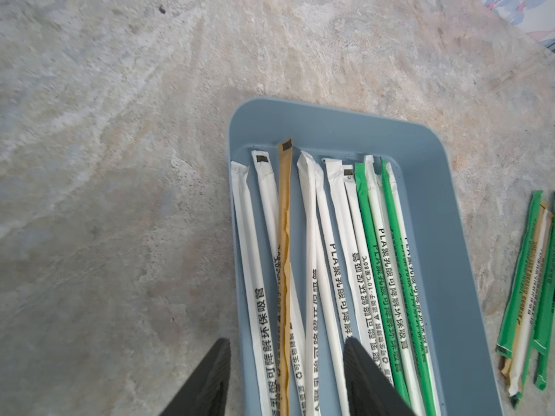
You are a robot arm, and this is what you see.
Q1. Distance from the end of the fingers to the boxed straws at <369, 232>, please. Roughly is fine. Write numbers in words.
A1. twelve centimetres

